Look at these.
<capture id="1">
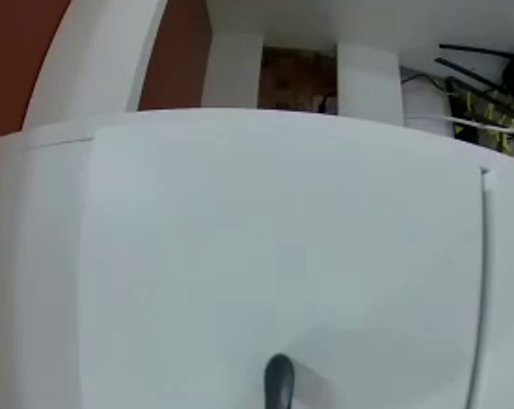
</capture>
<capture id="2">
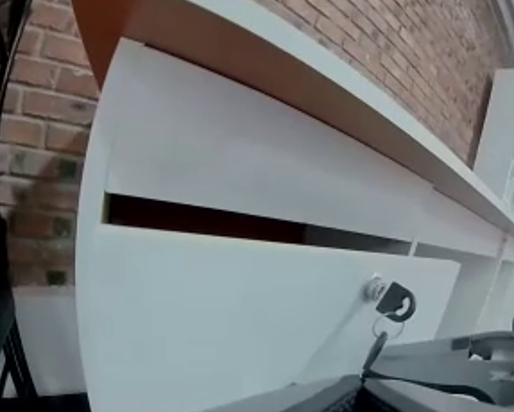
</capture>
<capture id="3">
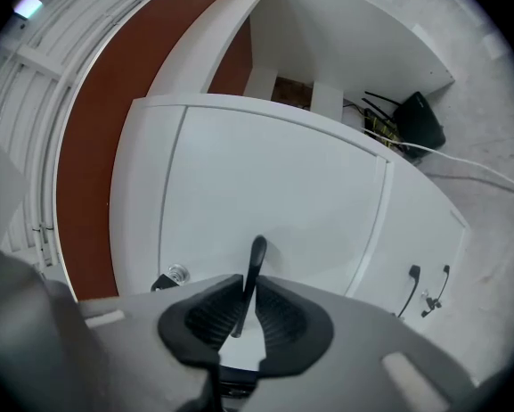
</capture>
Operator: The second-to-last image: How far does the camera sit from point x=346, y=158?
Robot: The depth is 21.7 cm.
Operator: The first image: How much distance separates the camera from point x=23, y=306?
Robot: Estimated at 11.4 cm.
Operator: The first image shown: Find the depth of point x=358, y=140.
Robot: About 12.8 cm.
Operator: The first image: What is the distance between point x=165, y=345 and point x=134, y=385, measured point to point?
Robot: 2.5 cm or so.
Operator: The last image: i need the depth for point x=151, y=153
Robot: 9.4 cm.
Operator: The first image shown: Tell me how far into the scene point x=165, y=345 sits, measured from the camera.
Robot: I'd say 11.1 cm.
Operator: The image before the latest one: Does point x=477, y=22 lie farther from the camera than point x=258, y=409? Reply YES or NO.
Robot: YES.
